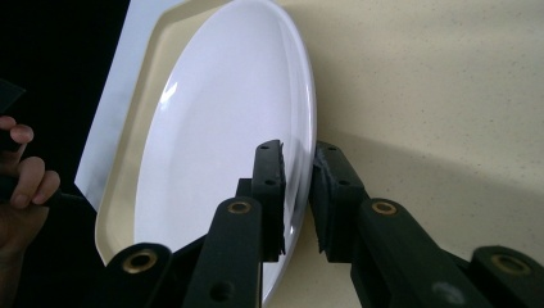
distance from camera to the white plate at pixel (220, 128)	19.6 cm
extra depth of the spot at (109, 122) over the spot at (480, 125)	31.9 cm
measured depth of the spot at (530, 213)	8.1 cm
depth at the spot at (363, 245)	6.8 cm
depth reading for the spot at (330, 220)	7.5 cm
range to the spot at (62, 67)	64.9 cm
